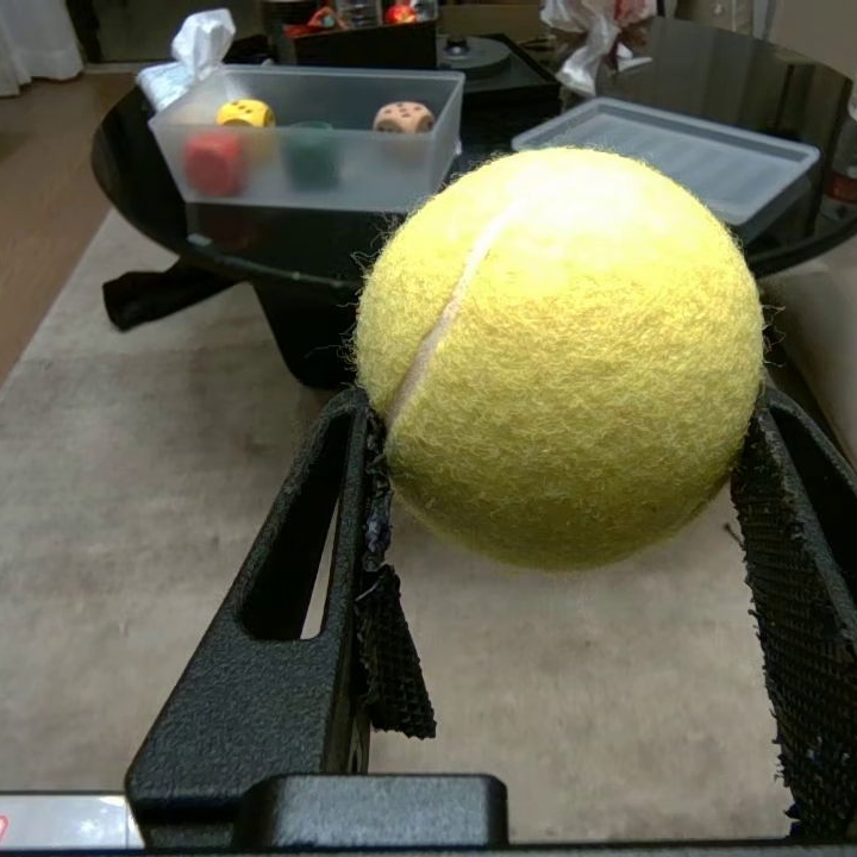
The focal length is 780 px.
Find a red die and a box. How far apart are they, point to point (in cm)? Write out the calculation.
Red die: pixel (213, 146), depth ≈ 68.7 cm
Box: pixel (324, 164), depth ≈ 68.3 cm
Gap in the image plane ≈ 10.0 cm
Depth gap = 68.7 − 68.3 = 0.4 cm
Distance = √(gap in the image plane² + depth gap²) = √(10.0² + 0.4²) = 10.0 cm
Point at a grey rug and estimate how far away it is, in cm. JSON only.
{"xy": [7, 664], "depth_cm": 82.5}
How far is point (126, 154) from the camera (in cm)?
82.9
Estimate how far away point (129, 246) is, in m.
1.54
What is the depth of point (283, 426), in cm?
111.1
